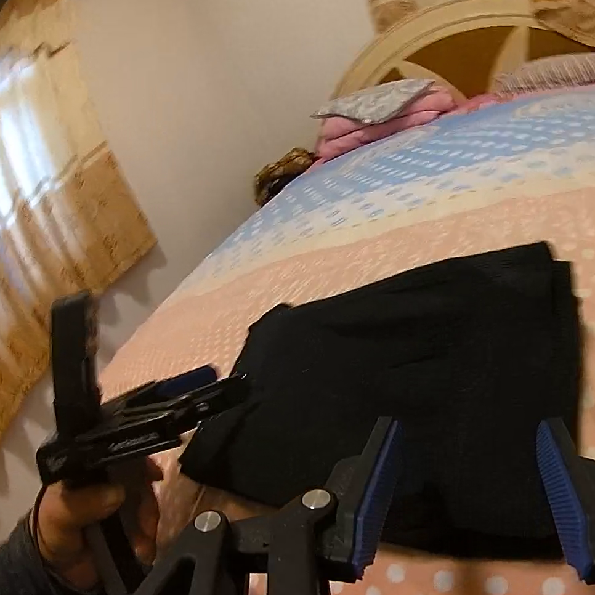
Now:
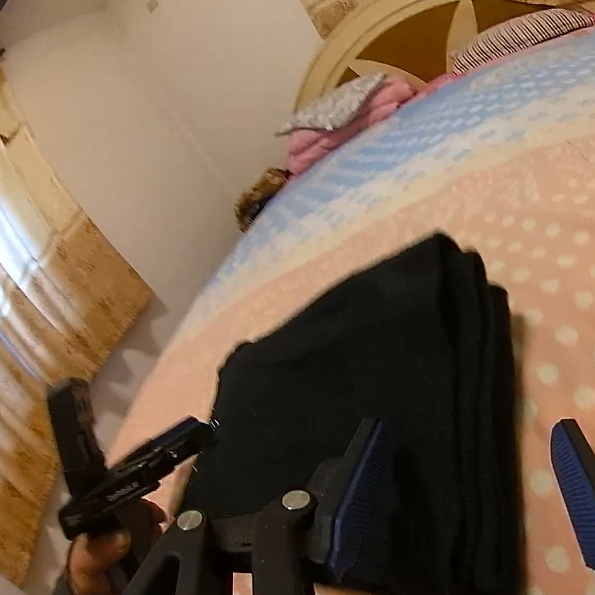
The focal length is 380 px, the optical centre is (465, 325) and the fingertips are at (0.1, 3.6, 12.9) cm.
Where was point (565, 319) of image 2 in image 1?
out of view
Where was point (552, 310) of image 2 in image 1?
out of view
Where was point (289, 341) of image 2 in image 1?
[342, 310]
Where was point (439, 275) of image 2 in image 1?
[550, 275]
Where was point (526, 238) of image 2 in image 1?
[586, 264]
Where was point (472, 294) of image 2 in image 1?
[566, 297]
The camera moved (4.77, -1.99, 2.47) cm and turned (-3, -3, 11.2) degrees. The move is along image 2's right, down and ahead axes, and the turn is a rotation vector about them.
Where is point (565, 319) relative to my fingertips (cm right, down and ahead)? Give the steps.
In image 1: out of view, so can't triangulate
Depth by eye ≈ 16.2 cm
Right of the camera = (x − centre x) × depth / focal length = (565 − 465) × 16.2 / 380 = 4.3 cm
Down from the camera = (y − centre y) × depth / focal length = (319 − 325) × 16.2 / 380 = -0.3 cm
Offset = (right, down, depth) − fingertips = (4.3, -0.3, 16.2) − (0.1, 3.6, 12.9) = (4.2, -3.9, 3.3) cm
Between the fingers? no
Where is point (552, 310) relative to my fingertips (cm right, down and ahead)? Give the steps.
In image 1: out of view, so can't triangulate
Depth by eye ≈ 16.9 cm
Right of the camera = (x − centre x) × depth / focal length = (552 − 465) × 16.9 / 380 = 3.9 cm
Down from the camera = (y − centre y) × depth / focal length = (310 − 325) × 16.9 / 380 = -0.7 cm
Offset = (right, down, depth) − fingertips = (3.9, -0.7, 16.9) − (0.1, 3.6, 12.9) = (3.8, -4.3, 4.0) cm
Between the fingers? no
